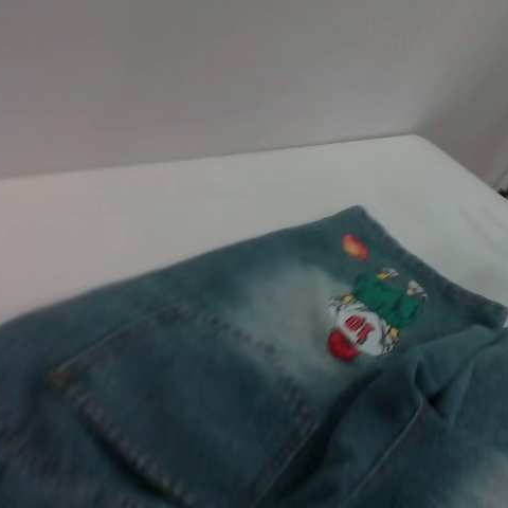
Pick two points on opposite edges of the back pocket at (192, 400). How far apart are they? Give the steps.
Physical size ≈ 12.1 cm
Edges: (127, 329), (270, 484)
Size in pixels = √((270 - 127)² + (484 - 329)²) = 211 px
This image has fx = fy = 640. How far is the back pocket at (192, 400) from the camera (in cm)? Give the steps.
Distance = focal length × physical size / size in pixels = 640 × 12.1 / 211 = 36.7 cm
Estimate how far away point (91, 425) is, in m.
0.324
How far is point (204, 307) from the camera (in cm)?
42.8
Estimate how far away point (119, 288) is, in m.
0.401
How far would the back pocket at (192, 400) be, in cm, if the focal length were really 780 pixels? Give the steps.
Distance = focal length × physical size / size in pixels = 780 × 12.1 / 211 = 44.7 cm
